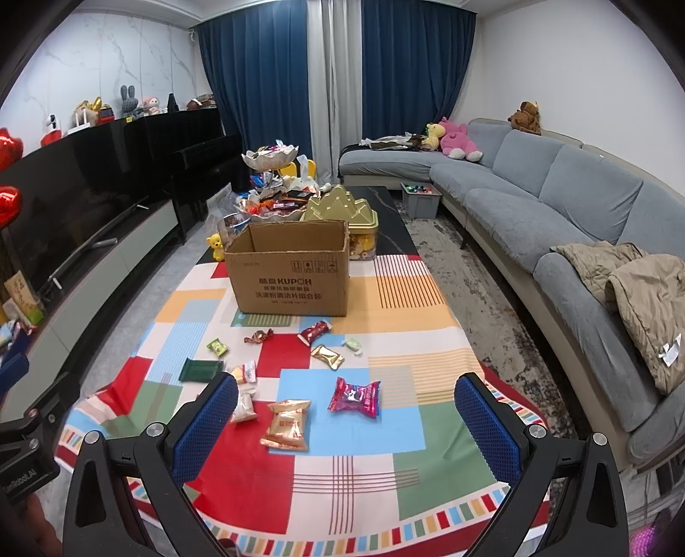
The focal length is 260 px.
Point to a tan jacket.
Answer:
(642,300)

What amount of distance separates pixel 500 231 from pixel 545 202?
70.9cm

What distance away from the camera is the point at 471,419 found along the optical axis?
89mm

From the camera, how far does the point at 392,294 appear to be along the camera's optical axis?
23.40 inches

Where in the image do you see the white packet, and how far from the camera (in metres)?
[245,407], 0.351 metres

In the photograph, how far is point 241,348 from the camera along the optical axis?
0.477 m

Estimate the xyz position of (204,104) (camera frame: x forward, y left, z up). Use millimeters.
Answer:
(1959, 1517, 2026)

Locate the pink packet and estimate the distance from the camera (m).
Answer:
[355,396], 0.368 m

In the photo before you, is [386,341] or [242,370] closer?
[242,370]

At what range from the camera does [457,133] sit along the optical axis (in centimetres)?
206.6

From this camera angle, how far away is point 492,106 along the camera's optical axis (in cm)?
194.9

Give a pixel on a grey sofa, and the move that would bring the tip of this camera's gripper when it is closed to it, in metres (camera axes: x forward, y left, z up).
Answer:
(557,206), offset (1.007, -1.257, 0.563)

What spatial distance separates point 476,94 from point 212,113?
297.8 cm

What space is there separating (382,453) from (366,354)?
0.186m

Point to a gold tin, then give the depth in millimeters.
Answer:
(347, 214), 643 millimeters

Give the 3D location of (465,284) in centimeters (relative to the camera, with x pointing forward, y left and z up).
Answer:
(126.0, -60.9, 5.3)

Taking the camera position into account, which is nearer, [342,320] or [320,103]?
[342,320]

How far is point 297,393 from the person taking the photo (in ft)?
1.322

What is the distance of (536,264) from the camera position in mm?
807

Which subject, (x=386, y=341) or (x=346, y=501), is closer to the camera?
(x=346, y=501)

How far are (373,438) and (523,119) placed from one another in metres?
2.399

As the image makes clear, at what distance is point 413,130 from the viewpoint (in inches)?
96.09
